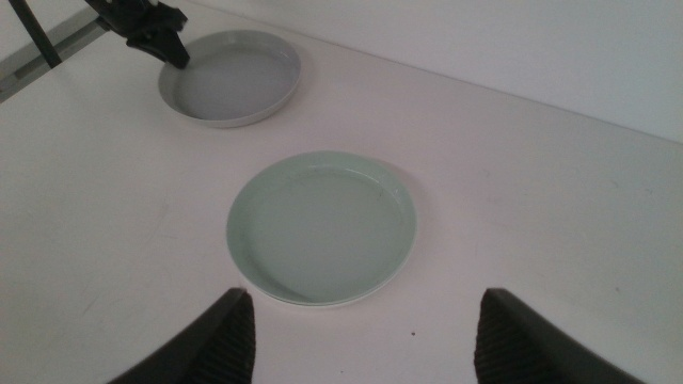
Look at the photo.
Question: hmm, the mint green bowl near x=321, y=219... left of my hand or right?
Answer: left

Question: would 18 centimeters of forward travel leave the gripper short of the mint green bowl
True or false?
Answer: True.

